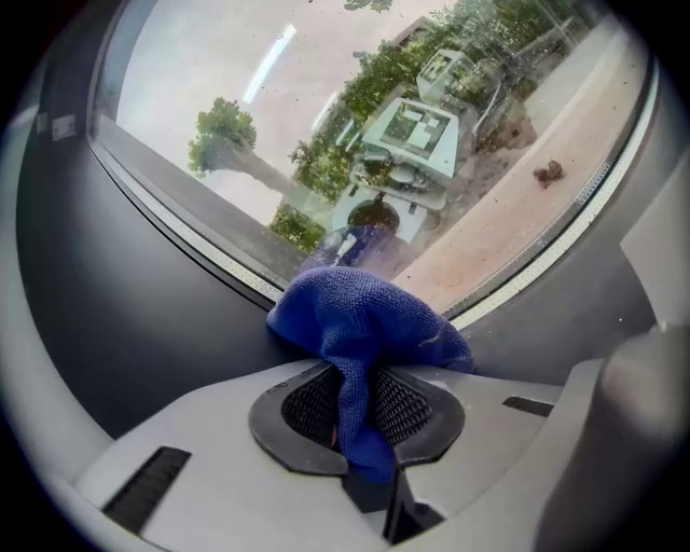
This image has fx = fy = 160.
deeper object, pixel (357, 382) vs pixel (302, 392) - pixel (357, 382)
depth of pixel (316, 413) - 0.070 m
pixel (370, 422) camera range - 0.083 m
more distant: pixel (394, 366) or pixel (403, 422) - pixel (394, 366)
